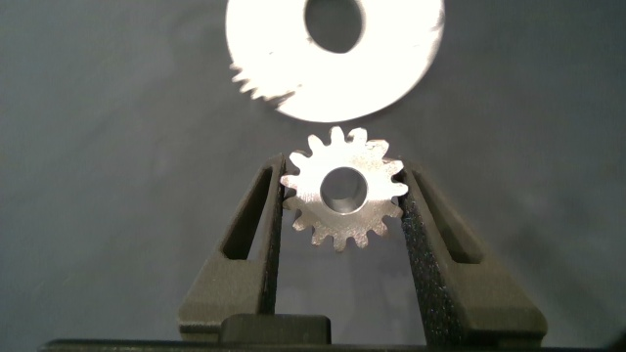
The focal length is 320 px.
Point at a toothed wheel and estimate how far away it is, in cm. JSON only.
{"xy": [342, 218], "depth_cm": 10.7}
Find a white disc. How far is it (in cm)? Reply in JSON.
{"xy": [331, 87], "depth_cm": 21.8}
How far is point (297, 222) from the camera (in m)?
0.11
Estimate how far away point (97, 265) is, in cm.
23.4
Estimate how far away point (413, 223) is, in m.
0.10
